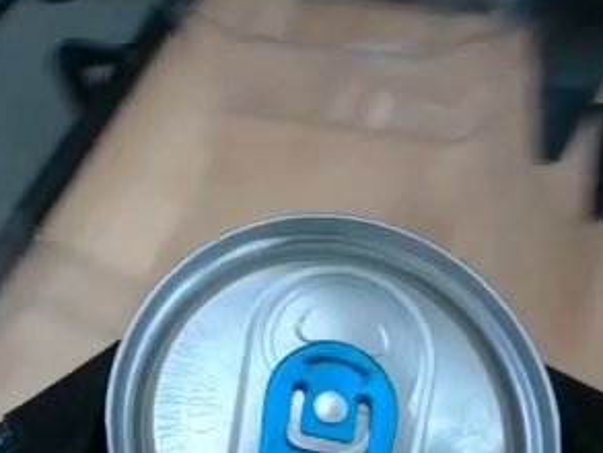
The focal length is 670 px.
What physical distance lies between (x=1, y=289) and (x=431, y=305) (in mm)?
439

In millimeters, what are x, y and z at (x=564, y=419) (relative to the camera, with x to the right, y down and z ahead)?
(30, 22, 80)

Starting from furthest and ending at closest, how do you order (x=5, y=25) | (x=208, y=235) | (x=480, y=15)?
(x=5, y=25) > (x=480, y=15) > (x=208, y=235)

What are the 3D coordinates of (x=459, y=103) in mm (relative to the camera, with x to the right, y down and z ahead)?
(120, -94, 539)

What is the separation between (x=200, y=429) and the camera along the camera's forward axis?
78mm

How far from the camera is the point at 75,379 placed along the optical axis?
0.08 m

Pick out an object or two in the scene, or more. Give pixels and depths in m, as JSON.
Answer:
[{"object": "soda can", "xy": [334, 423], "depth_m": 0.077}]

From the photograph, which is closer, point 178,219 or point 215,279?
point 215,279

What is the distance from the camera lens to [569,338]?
0.42 meters

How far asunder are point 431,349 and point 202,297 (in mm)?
29

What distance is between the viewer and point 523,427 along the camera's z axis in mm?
83

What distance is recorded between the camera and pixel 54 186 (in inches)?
19.70

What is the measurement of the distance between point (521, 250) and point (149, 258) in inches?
10.00

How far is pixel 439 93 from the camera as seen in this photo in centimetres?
54.7

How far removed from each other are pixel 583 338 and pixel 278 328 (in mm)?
382

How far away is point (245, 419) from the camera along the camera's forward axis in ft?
0.26

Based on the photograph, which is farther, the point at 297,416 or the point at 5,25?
the point at 5,25

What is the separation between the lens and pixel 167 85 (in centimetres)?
57.3
